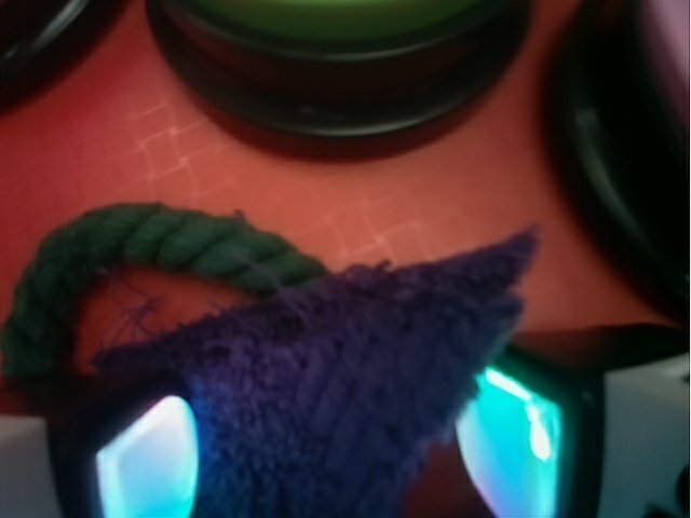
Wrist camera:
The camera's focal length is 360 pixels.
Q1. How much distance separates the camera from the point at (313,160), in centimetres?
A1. 8.3cm.

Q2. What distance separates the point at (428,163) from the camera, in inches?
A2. 3.2in.

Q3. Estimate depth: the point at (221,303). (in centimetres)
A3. 7.7cm.

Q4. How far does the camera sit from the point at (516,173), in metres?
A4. 0.081m.

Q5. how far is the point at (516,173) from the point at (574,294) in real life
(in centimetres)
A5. 3.1cm.

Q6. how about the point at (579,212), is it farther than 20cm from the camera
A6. No.

